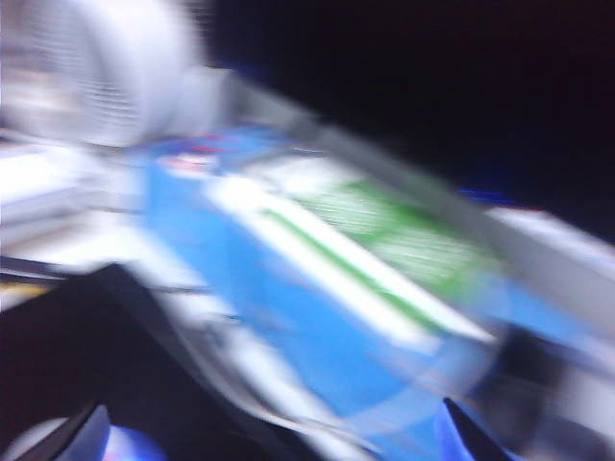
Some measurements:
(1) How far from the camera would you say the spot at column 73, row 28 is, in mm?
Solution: About 519 mm.
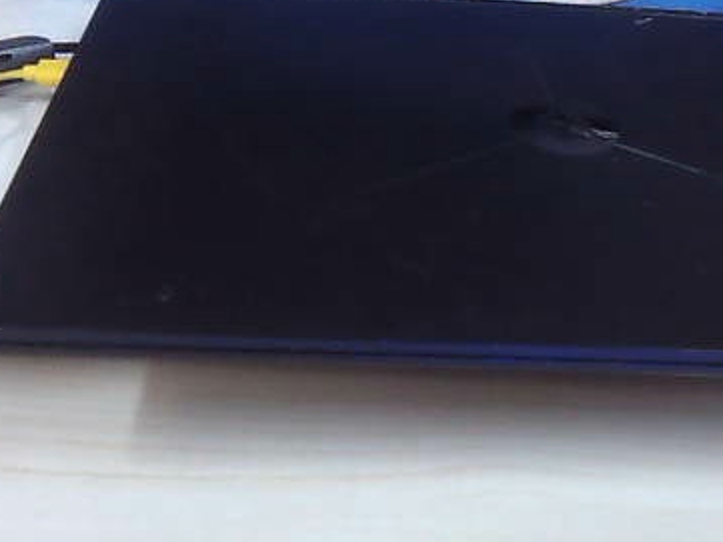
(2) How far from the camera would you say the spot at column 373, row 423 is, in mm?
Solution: About 317 mm.
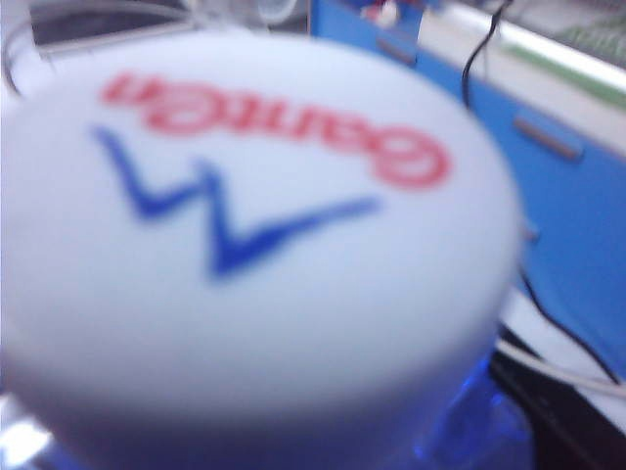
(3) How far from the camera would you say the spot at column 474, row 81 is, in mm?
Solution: About 272 mm.
